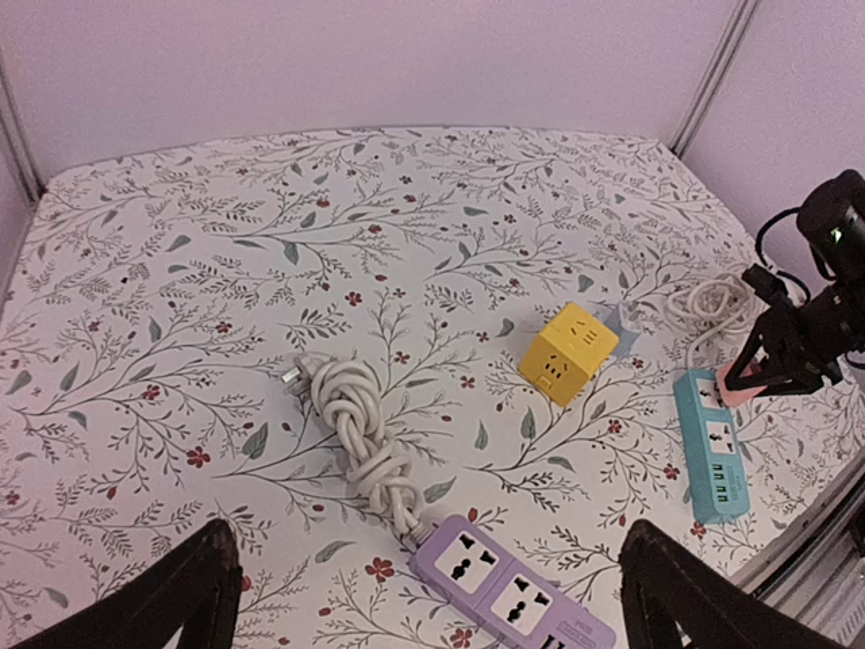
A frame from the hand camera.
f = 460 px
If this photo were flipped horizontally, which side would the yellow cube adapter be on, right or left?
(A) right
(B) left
B
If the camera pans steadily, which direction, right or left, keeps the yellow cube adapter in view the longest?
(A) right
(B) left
A
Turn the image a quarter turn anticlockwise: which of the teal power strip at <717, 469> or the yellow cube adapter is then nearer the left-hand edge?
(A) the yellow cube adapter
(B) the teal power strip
A
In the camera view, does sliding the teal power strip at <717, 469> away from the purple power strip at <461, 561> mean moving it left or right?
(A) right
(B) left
A
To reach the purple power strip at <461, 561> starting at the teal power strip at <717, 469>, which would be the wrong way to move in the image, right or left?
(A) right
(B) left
A
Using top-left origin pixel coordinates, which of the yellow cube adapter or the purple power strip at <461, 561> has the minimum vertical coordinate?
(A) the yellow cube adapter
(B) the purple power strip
A
